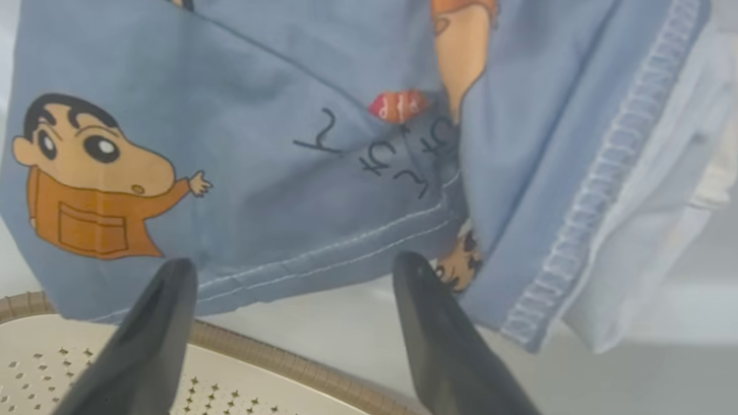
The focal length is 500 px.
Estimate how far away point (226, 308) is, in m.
0.152
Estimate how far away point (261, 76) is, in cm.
10.5
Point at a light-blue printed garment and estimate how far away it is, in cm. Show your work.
Pixel: (364, 17)
Edge pixels: (15, 55), (668, 98)
Apparent size = √((668 - 15)² + (98 - 55)²) = 654 px
True size ≈ 13.2 cm
Distance = focal length × true size / apparent size = 500 × 13.2 / 654 = 10.1 cm
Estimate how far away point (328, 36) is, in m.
0.098
